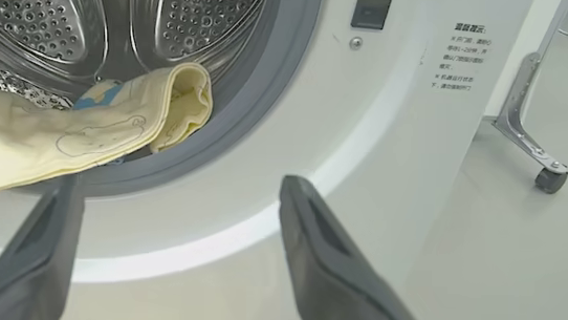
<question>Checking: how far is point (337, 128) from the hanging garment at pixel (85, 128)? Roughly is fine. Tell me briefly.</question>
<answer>I'd say 8 inches.</answer>
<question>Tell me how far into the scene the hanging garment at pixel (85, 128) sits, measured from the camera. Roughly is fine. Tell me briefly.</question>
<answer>Its depth is about 16 inches.</answer>
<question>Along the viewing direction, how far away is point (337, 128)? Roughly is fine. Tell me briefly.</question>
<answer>It's roughly 16 inches from the lens.</answer>
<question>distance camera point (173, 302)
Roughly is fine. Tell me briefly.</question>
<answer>Depth: 18 inches.</answer>
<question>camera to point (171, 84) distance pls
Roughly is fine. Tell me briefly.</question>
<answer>Looks like 15 inches.</answer>
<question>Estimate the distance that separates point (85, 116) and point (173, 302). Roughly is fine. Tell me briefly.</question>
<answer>Close to 7 inches.</answer>
